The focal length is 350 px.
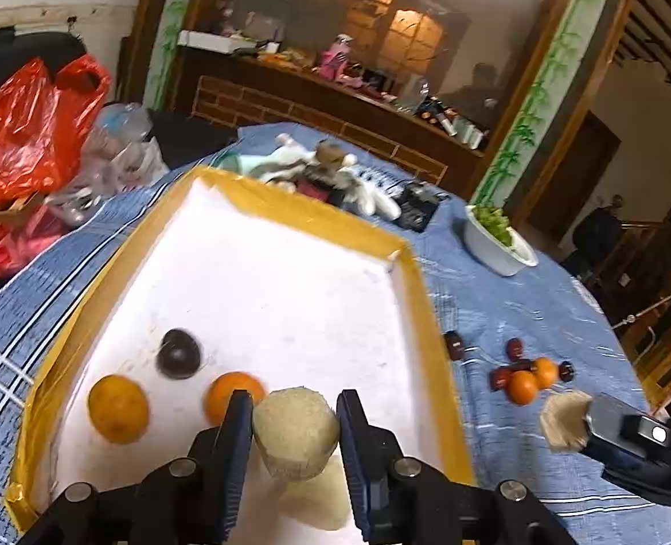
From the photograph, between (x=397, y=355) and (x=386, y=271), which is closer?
(x=397, y=355)

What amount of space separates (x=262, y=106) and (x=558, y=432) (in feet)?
4.21

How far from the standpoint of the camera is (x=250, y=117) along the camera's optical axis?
3.887 ft

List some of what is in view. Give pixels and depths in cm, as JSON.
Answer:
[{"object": "yellow-rimmed white tray", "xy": [418, 289], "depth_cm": 31.5}, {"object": "flat tray", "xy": [435, 357], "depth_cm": 25.3}, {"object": "blue plaid cloth", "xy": [520, 438], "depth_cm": 26.6}, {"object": "pale cylindrical fruit chunk", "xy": [295, 432], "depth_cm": 9.7}]

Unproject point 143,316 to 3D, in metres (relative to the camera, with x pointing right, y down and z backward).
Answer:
(-0.126, 0.027, -0.206)

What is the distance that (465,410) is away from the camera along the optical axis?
26.7cm

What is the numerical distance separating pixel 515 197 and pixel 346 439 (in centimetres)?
152.4

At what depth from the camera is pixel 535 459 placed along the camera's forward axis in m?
0.25

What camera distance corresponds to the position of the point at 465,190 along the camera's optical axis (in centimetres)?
126.5

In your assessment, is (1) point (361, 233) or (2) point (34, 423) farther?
(1) point (361, 233)

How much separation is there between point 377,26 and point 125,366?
1.43 m

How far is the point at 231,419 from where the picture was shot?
0.09 metres

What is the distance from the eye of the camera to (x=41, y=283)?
0.17m

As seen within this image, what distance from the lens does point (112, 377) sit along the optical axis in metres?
0.14

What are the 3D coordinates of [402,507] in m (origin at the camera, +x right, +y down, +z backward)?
(0.017, 0.052, -0.066)

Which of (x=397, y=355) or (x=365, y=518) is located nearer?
(x=365, y=518)

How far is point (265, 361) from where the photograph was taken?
225mm

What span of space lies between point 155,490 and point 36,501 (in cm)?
9.5
